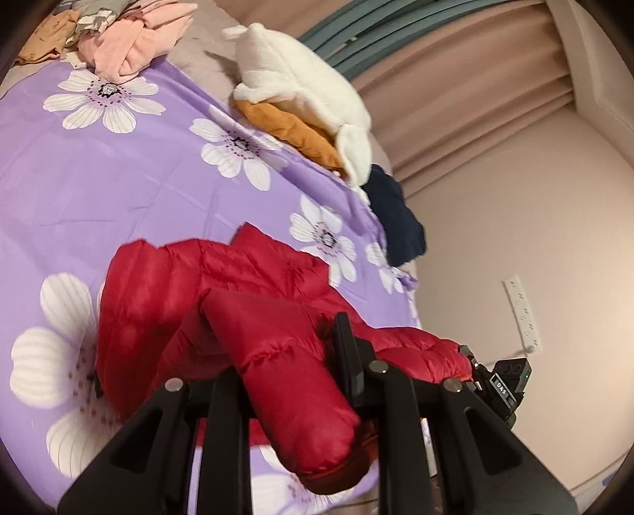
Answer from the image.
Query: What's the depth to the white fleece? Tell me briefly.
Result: Depth: 44.3cm.
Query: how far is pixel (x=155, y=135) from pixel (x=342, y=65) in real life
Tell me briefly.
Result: About 107.6cm apart.
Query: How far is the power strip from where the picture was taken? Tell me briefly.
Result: I'd say 81.8cm.
